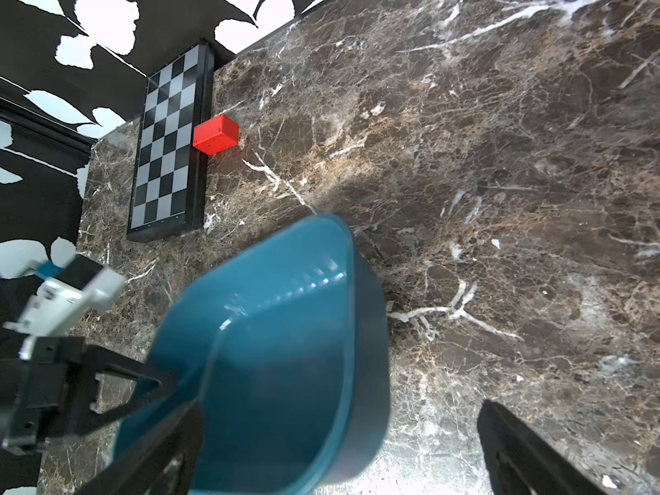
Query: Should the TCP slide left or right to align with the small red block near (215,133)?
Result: Left.
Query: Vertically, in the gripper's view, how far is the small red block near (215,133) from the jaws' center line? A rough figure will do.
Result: Up by 6 centimetres.
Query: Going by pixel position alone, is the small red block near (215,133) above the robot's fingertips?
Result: Yes.
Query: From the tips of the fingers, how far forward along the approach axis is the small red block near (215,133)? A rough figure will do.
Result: Roughly 34 centimetres.
